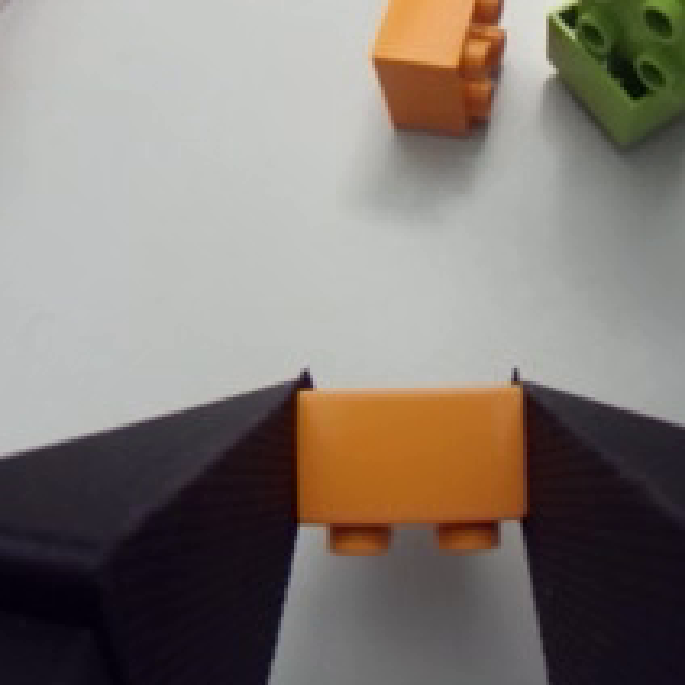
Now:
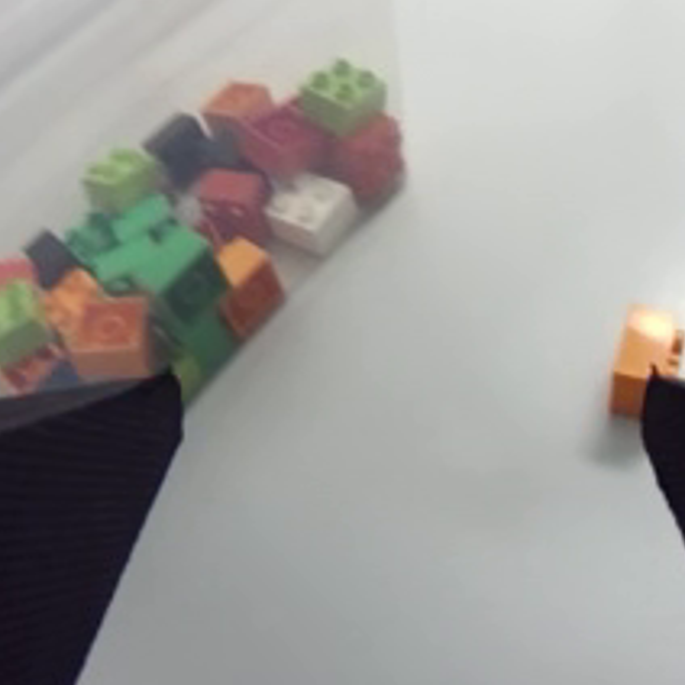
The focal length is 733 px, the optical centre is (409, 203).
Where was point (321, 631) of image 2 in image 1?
hidden
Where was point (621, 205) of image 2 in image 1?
out of view
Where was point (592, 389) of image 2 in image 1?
[370, 96]
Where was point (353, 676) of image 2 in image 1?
hidden
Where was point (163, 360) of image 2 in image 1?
out of view
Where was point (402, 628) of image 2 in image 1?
hidden
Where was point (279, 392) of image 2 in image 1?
out of view
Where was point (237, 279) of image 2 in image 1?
out of view
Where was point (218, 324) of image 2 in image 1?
out of view
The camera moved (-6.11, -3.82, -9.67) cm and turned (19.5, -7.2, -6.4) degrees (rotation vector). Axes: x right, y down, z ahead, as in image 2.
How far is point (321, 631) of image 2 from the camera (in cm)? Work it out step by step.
Same point in image 1: hidden, so can't triangulate
Depth: about 23.2 cm
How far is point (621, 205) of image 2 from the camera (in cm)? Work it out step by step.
Same point in image 1: out of view, so can't triangulate
Depth: about 34.8 cm
